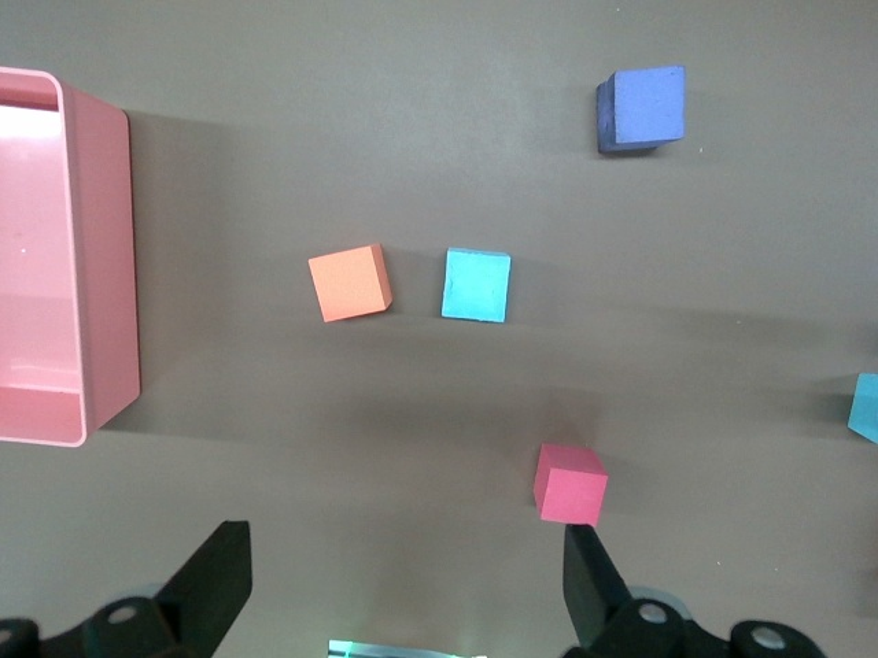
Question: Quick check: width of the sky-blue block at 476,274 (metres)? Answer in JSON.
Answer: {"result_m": 0.06}

